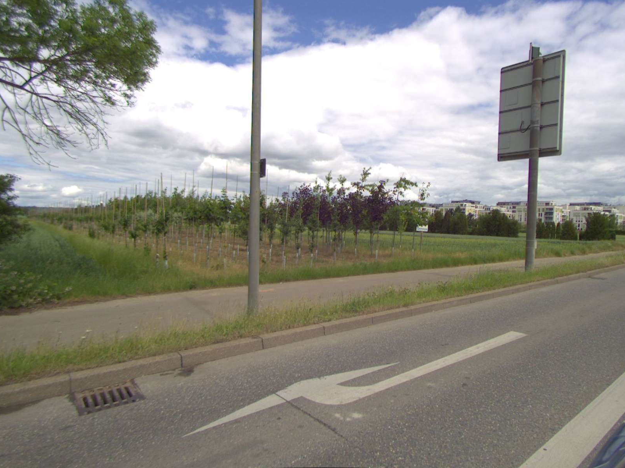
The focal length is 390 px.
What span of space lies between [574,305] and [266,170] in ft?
21.5

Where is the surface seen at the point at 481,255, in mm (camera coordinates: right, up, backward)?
(10626, -1298, -24019)

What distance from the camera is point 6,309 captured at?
326 inches

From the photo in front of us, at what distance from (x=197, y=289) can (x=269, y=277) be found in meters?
2.78

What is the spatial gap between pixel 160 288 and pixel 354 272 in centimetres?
805

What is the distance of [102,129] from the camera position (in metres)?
9.65

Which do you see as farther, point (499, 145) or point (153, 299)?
point (499, 145)

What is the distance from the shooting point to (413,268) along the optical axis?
18980 millimetres

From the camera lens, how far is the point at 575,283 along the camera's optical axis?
35.4 ft

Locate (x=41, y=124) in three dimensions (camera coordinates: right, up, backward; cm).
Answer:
(-736, 287, -1075)

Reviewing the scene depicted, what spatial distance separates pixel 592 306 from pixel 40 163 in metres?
12.3

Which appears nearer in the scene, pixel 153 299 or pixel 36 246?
pixel 153 299

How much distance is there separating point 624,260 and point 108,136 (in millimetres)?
20383

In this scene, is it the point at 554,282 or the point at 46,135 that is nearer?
the point at 554,282

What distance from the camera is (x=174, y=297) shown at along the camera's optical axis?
406 inches

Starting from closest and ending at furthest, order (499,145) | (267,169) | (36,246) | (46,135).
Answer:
(267,169), (46,135), (499,145), (36,246)

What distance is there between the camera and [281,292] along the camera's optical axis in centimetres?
1136

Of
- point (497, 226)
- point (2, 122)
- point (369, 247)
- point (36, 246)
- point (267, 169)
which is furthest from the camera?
point (497, 226)

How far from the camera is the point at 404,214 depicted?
90.1ft

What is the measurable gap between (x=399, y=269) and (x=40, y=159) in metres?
14.3

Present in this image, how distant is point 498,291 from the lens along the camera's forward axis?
8.71 meters

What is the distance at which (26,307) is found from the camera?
8.51 metres

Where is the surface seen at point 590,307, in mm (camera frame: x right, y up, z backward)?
(5471, -1392, -7481)
